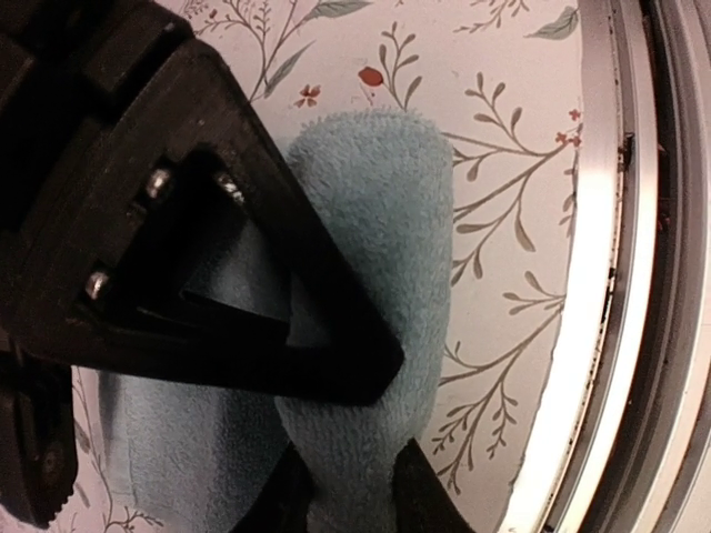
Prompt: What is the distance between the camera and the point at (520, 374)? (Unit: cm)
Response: 10.3 centimeters

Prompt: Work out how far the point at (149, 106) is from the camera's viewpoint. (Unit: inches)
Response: 2.1 inches

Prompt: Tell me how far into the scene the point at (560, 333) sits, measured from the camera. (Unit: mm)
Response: 100 millimeters

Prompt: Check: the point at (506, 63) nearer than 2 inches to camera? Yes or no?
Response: no

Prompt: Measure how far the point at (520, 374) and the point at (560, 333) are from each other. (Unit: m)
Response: 0.017 meters

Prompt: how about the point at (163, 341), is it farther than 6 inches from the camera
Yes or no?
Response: no

